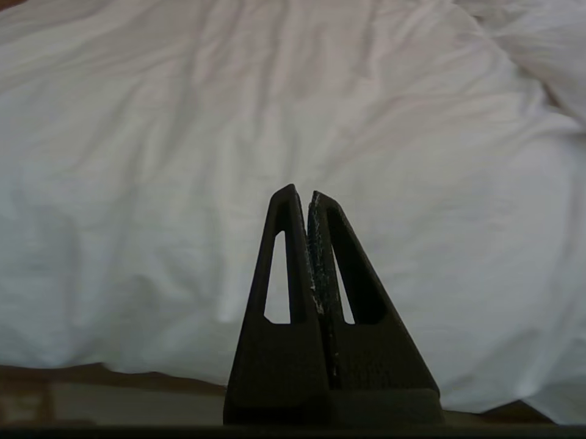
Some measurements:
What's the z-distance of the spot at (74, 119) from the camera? ~53.7 centimetres.
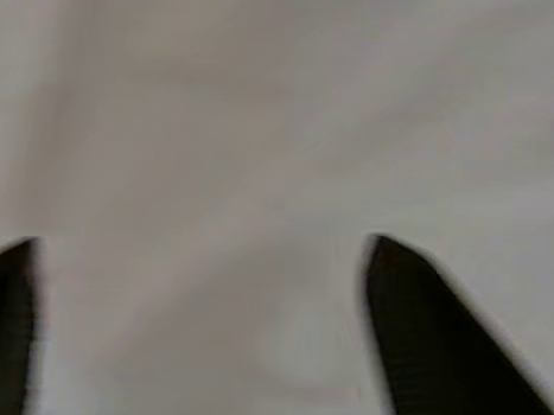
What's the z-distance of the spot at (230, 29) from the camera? ~33.2 centimetres.
